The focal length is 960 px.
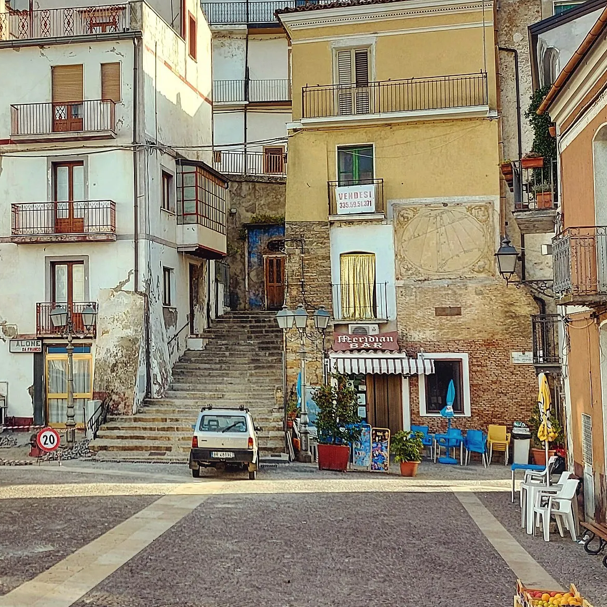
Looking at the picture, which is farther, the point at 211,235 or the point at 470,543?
the point at 211,235

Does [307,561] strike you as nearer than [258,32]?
Yes

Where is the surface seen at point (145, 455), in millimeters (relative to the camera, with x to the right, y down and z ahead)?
(-3982, 3828, 24382)

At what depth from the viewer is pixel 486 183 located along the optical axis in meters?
27.2

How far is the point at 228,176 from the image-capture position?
35.9m

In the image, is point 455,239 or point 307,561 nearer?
point 307,561

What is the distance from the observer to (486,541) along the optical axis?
45.0ft

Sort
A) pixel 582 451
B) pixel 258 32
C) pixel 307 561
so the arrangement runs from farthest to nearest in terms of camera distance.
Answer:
pixel 258 32, pixel 582 451, pixel 307 561

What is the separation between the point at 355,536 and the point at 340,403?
376 inches

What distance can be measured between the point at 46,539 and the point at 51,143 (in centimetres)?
1719

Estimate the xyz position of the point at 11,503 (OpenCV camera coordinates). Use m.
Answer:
(-5.06, 3.46, 16.79)

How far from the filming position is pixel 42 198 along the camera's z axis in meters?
28.2

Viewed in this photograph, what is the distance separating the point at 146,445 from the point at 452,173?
37.3 feet

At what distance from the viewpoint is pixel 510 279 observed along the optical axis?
26264 mm

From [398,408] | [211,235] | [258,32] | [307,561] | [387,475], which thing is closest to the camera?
[307,561]

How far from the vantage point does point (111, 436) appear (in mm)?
25361

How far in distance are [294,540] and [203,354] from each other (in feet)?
56.3

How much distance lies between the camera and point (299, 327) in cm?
2578

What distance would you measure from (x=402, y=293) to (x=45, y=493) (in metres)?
12.5

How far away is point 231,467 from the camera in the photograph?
20.6m

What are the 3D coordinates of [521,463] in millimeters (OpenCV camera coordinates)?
(5150, 3781, 22930)

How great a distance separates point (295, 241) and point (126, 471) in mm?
9212

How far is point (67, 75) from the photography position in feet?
93.5
